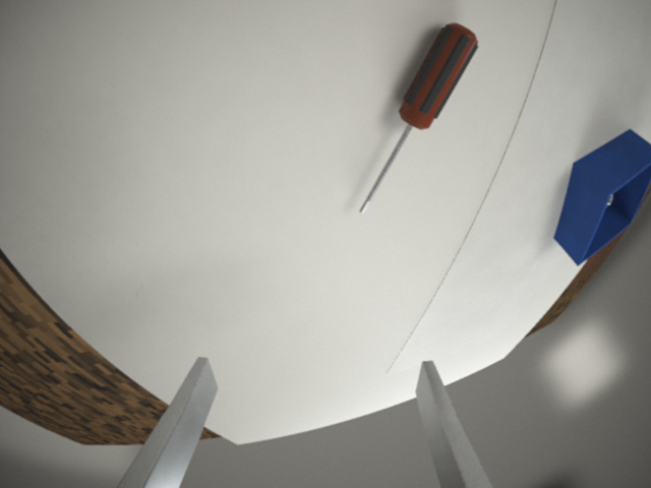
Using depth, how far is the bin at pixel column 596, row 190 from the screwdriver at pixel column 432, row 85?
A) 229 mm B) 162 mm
A) 229 mm
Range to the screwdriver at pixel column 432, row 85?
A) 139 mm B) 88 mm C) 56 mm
A) 139 mm
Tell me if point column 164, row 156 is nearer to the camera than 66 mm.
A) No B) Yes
A) No
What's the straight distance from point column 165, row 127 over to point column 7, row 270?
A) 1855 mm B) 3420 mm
A) 1855 mm
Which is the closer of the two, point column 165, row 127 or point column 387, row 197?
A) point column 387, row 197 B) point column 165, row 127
B) point column 165, row 127
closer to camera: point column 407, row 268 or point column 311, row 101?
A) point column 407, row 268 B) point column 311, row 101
B) point column 311, row 101
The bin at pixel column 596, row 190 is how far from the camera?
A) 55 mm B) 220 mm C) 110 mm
B) 220 mm
